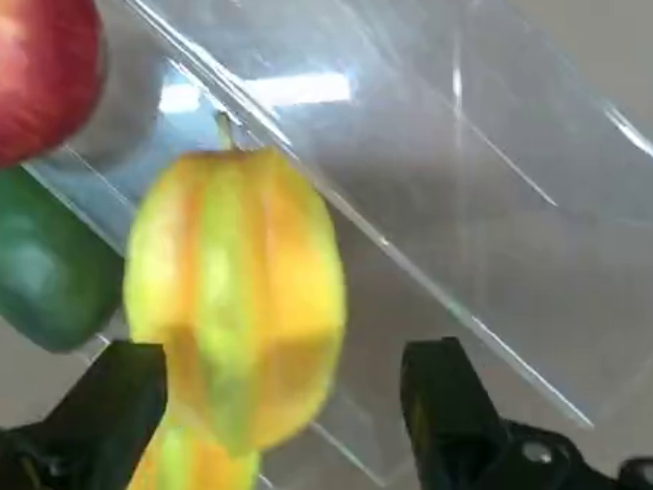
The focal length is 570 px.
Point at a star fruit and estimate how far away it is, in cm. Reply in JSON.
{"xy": [235, 296], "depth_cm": 16.8}
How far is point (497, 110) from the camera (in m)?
0.309
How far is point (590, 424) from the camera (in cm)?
32.4
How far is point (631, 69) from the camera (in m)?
0.306
